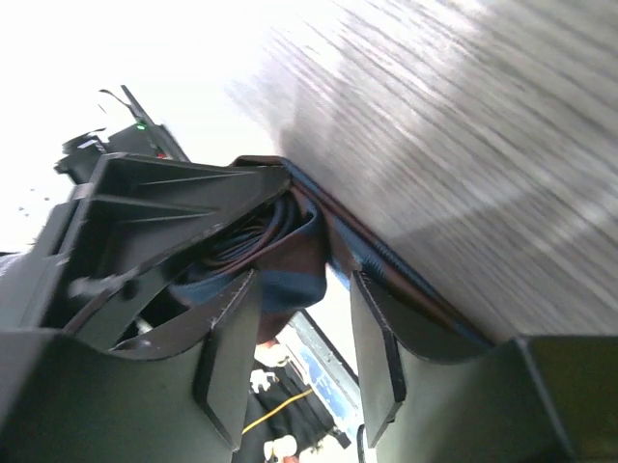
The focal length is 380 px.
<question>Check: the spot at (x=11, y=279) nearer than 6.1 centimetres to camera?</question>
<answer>no</answer>
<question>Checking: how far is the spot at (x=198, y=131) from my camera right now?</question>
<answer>about 30.6 centimetres</answer>
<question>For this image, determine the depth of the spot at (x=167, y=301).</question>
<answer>about 18.0 centimetres</answer>
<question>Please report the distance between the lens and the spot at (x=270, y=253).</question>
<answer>about 14.7 centimetres</answer>
